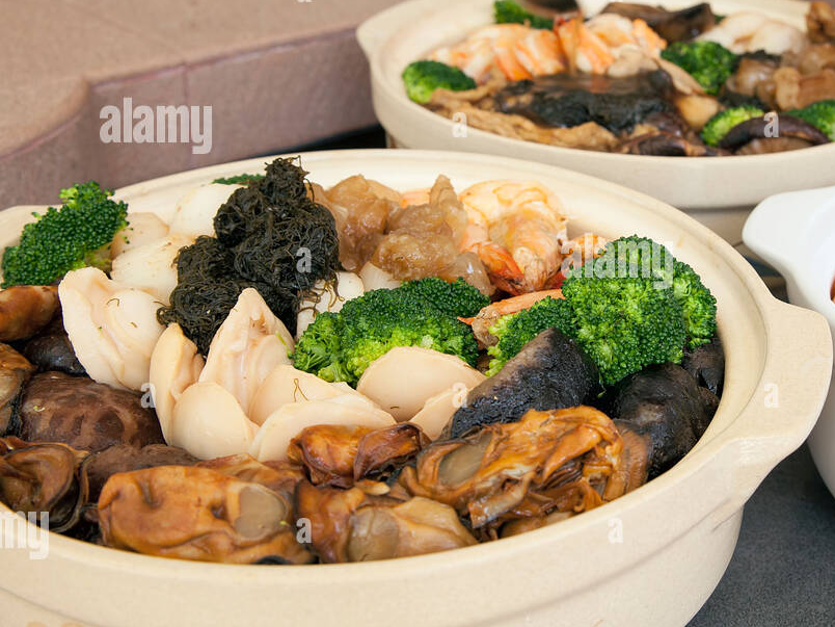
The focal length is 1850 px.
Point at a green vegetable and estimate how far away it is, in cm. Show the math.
Location: (378, 334)
Endpoints: (294, 347), (469, 327)
Size in pixels = √((469 − 294)² + (347 − 327)²) = 176 px
Physical size ≈ 7.3 cm
Distance from the camera = focal length × physical size ÷ size in pixels = 1850 × 7.3 ÷ 176 = 76.7 cm
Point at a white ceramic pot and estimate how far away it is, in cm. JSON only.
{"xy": [661, 174], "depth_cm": 91.4}
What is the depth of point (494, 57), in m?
1.082
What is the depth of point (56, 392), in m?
0.737
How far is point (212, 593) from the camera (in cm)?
60.6
